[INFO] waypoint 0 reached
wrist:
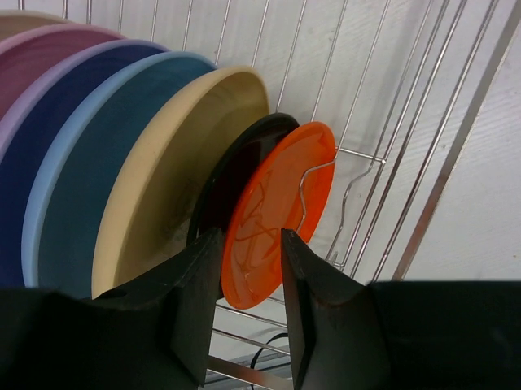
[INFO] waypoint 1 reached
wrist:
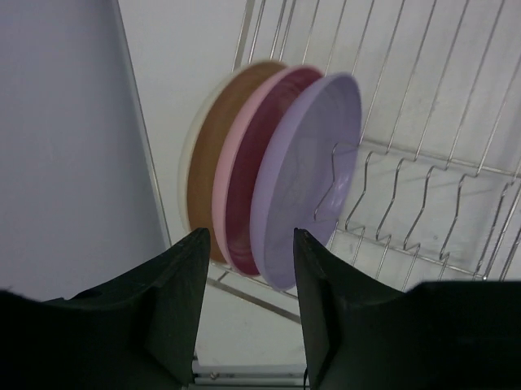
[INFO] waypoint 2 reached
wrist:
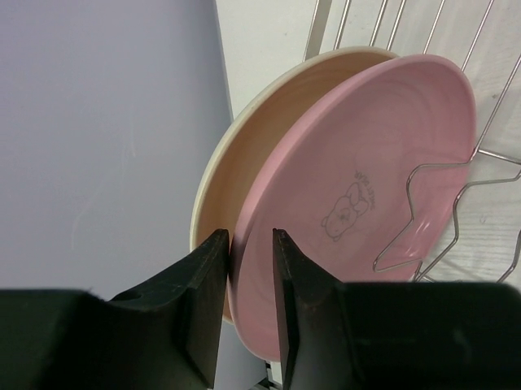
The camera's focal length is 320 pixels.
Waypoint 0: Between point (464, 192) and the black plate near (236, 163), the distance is 0.229 m.
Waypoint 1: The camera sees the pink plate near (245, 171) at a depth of 0.223 m.
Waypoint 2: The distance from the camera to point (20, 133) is 0.291 m.
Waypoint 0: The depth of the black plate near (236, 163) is 0.179 m.
